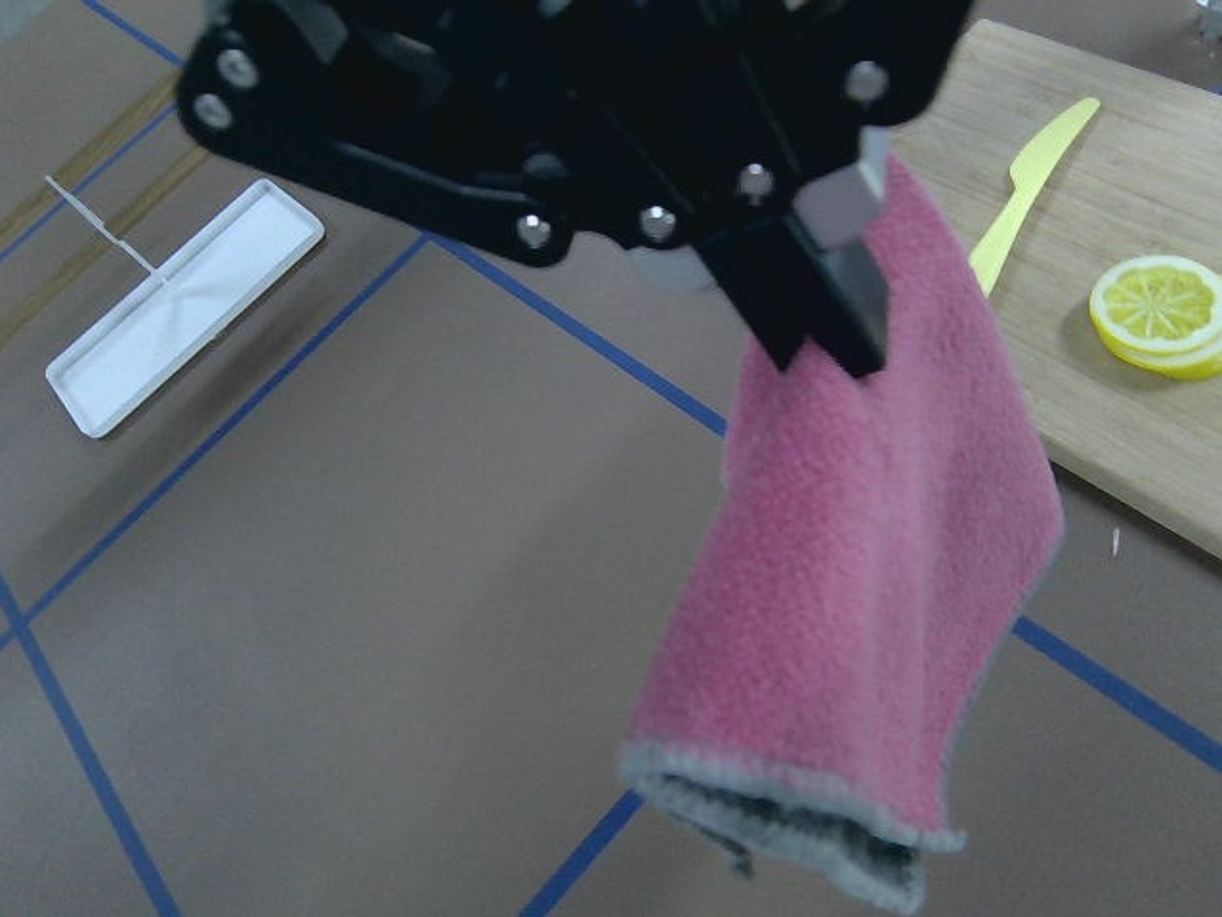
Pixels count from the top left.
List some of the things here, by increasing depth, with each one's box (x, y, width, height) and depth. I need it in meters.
- yellow lemon slice: [1090, 256, 132, 122], 0.424 m
- wooden cutting board: [894, 21, 328, 535], 0.486 m
- yellow knife: [970, 97, 130, 199], 0.507 m
- white rectangular tray: [46, 180, 279, 257], 0.715 m

